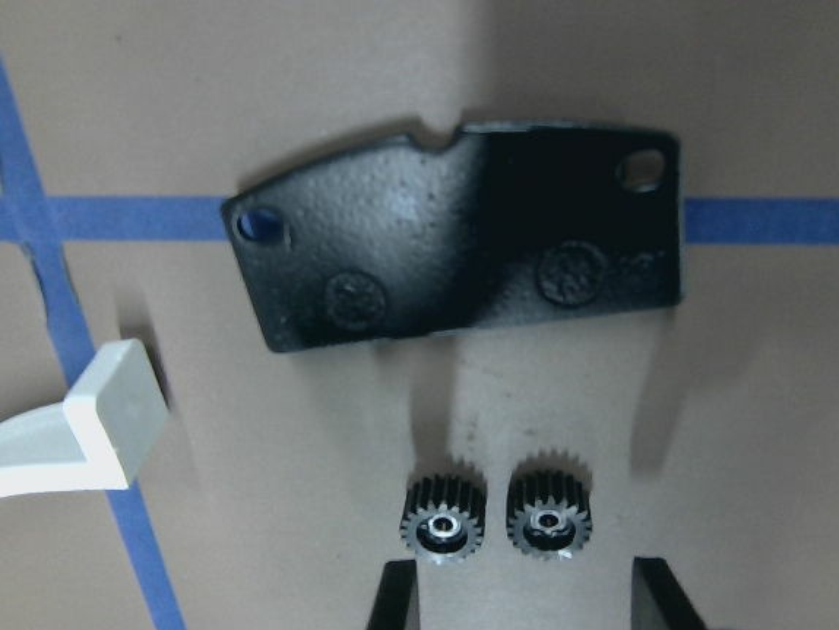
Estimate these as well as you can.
- What's the actual width across the bearing gear at [443, 512]?
- 2.0 cm.
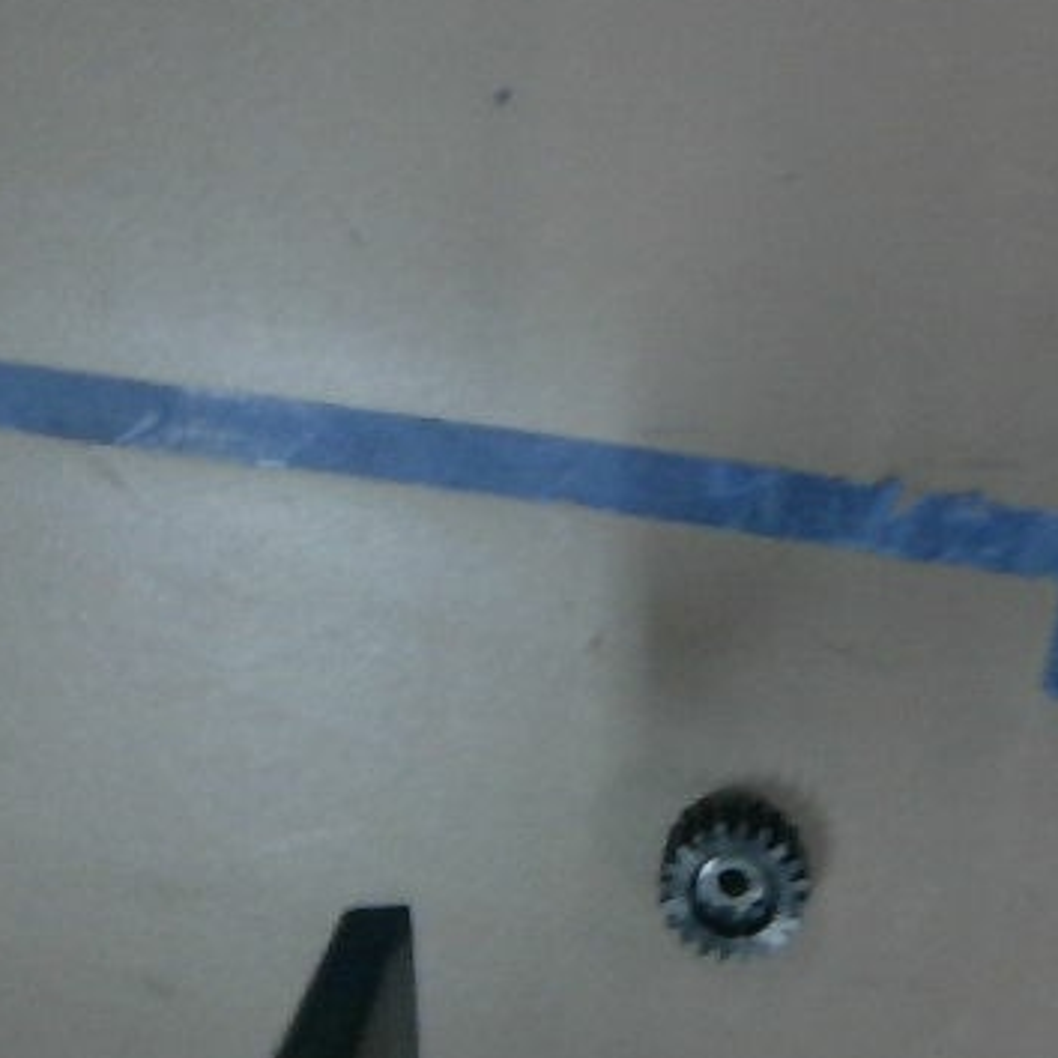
- What's the actual width across the small black bearing gear?
- 2.1 cm.
